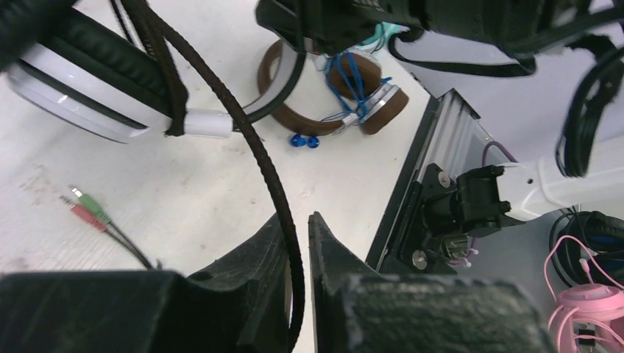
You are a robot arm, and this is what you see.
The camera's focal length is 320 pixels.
Which side of the fingers is the ear cushion near (83, 40) on, and how far over?
Options: right by 4 in | left by 4 in

left by 4 in

Please say if the ear cup near (29, 16) is on the left or right of the tool.
Options: right | left

left

